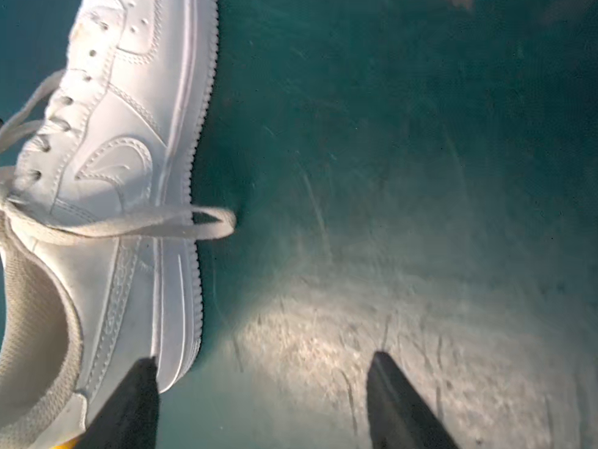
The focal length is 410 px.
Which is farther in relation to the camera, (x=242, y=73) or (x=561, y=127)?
(x=242, y=73)

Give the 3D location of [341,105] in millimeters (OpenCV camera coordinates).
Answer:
(21, -58, 207)

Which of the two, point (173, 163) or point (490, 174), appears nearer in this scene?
point (490, 174)

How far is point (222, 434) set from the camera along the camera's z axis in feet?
0.894

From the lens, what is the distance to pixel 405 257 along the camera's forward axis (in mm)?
204

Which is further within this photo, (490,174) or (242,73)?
(242,73)

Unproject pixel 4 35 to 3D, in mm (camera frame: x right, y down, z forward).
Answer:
(-298, -176, 361)

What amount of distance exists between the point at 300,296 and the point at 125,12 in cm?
16.9

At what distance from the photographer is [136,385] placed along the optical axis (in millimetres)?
89

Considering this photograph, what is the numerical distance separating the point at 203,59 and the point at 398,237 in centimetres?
14.0

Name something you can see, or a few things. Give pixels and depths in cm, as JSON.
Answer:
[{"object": "sneaker", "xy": [134, 109], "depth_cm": 19.9}]

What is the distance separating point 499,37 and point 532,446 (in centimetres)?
15.4

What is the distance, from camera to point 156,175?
8.56 inches

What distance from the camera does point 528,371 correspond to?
0.188m

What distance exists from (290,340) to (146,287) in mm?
83

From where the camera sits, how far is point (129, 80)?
196mm

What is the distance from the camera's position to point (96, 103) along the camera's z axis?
0.192m

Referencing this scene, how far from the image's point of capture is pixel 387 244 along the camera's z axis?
20.7 centimetres
